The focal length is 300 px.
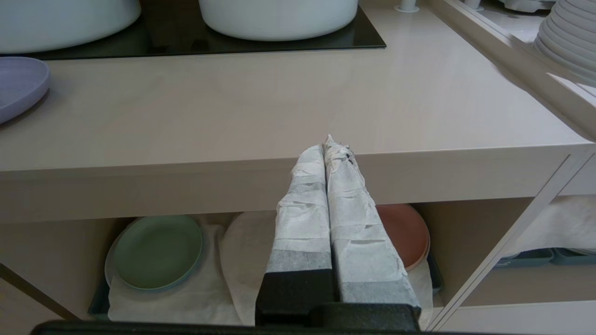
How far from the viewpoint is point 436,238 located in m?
0.656

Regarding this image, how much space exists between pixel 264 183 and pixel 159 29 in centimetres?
43.9

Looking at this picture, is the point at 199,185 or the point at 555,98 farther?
the point at 555,98

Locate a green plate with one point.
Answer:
(158, 251)

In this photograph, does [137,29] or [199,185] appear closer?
[199,185]

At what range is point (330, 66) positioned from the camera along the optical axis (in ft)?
1.491

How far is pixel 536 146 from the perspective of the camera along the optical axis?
1.046ft

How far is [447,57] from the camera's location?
47.1cm

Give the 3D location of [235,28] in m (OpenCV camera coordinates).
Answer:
(-0.110, -0.246, 0.522)

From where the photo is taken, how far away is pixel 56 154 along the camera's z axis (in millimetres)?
317

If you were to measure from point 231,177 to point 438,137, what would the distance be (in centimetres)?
23.0

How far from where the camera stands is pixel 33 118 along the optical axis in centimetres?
36.5

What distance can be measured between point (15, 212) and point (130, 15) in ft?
1.357

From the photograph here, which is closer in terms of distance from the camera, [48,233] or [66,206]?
[66,206]

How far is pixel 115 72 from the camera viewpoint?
45.0 centimetres

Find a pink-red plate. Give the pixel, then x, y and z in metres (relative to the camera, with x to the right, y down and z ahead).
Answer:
(405, 232), at (0.242, 0.144, 0.672)

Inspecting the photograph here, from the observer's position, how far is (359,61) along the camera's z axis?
0.466 metres

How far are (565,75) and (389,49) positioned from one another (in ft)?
0.785

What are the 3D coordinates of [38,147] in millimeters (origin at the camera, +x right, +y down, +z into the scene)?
(-285, -24, 325)
